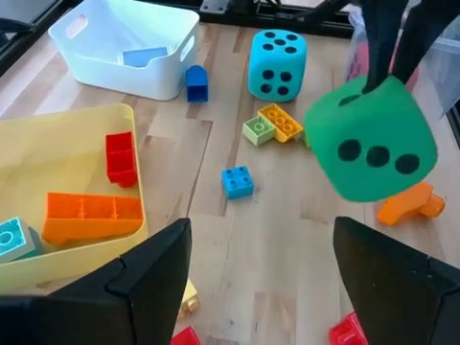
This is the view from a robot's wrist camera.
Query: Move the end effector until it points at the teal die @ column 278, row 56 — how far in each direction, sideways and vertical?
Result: 4.6 cm right; 6.4 cm up.
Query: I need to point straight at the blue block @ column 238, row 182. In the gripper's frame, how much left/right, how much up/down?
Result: 1.0 cm left; 8.0 cm down.
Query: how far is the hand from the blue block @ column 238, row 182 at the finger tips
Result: About 26.5 cm.
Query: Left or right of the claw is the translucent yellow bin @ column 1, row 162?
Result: Left.
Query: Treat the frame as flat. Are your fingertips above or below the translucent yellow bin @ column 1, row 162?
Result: Below.
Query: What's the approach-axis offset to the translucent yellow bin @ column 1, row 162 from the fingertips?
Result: About 28.0 cm.
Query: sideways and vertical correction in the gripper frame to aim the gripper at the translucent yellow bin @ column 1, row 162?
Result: 31.5 cm left; 6.4 cm down.
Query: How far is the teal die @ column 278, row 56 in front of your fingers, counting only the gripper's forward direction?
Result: About 36.8 cm.
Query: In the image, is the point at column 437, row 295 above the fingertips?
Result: No.
